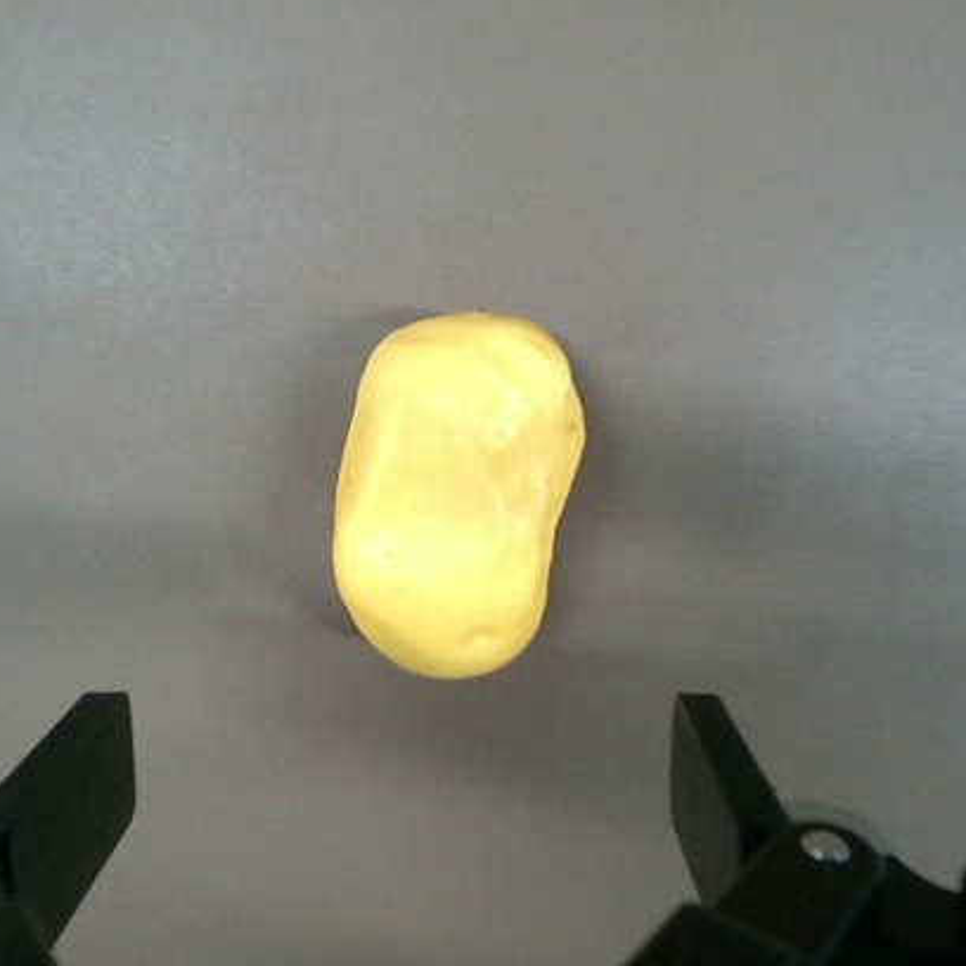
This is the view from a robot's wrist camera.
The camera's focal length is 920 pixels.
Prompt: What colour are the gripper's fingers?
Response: Black

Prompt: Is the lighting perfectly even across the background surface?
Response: No, there are soft shadows and brighter patches.

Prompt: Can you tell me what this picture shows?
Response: A smooth, lumpy yellow object that looks like a potato lies on a plain grey surface, with the dark fingers of a gripper at the bottom corners.

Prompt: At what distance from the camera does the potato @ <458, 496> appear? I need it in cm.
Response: 20.0

